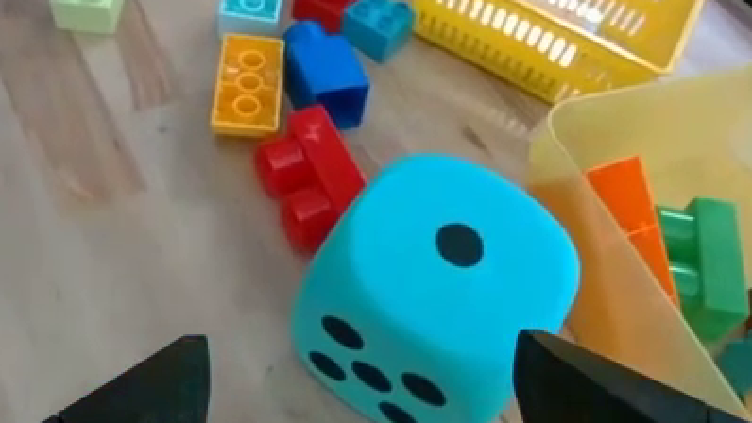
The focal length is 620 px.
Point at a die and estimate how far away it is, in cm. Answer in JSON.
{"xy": [435, 295], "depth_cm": 19.4}
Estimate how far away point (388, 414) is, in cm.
23.3
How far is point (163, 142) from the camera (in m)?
0.31
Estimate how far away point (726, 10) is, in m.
0.44
